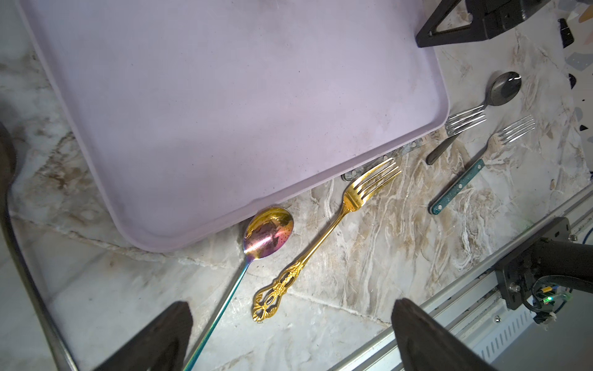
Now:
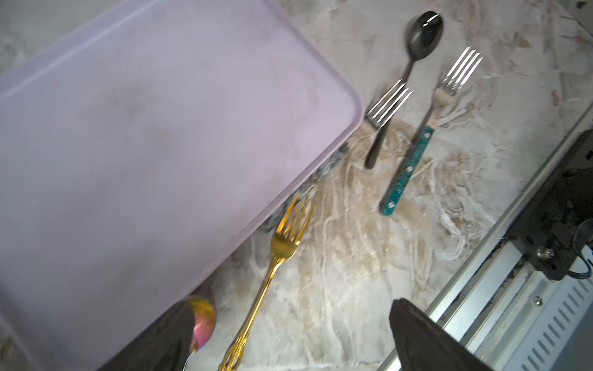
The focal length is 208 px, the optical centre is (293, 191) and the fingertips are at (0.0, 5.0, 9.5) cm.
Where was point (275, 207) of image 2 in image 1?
[361, 163]
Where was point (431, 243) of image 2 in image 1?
[450, 249]
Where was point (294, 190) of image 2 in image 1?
[379, 156]
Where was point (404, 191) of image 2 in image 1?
[450, 201]
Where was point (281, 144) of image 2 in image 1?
[377, 111]
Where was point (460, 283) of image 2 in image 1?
[455, 289]
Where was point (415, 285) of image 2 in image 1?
[431, 276]
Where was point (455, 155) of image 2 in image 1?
[486, 192]
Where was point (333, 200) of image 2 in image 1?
[400, 183]
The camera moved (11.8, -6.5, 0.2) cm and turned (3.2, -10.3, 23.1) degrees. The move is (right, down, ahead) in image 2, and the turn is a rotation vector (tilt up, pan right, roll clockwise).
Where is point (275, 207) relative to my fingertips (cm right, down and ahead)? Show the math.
Match in image 1: (361, 163)
Lens distortion: small
With the camera's turn undone = (361, 163) rotated by (-3.2, 10.3, -23.1) degrees = (388, 139)
Parallax in x = 388 − 275 = 113 px
Pixels from centre = 388 − 293 = 95 px
Depth = (focal length × move right − pixels from centre × move ahead) ÷ parallax = (208 × 11.8 − 95 × 0.2) ÷ 113 = (2454.4 − 19) ÷ 113 = 2435.4 ÷ 113 = 21.6 cm
Right of the camera = (x − centre x) × depth ÷ focal length = (275 − 293) × 21.6 ÷ 208 = -1.9 cm
Down from the camera = (y − centre y) × depth ÷ focal length = (207 − 191) × 21.6 ÷ 208 = 1.7 cm
Offset = (right, down, depth) − fingertips = (-1.9, 1.7, 21.6) − (0.0, 5.0, 9.5) = (-1.9, -3.3, 12.1) cm
Between the fingers? no
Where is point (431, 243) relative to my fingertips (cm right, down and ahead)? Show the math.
Match in image 1: (450, 249)
Lens distortion: small
With the camera's turn undone = (450, 249) rotated by (-3.2, 10.3, -23.1) degrees = (536, 185)
Parallax in x = 536 − 431 = 105 px
Pixels from centre = 536 − 293 = 243 px
Depth = (focal length × move right − pixels from centre × move ahead) ÷ parallax = (208 × 11.8 − 243 × 0.2) ÷ 105 = (2454.4 − 48.6) ÷ 105 = 2405.8 ÷ 105 = 22.9 cm
Right of the camera ≈ 15.2 cm
Down from the camera ≈ 5.4 cm
Offset = (right, down, depth) − fingertips = (15.2, 5.4, 22.9) − (0.0, 5.0, 9.5) = (15.2, 0.4, 13.4) cm
Between the fingers? no
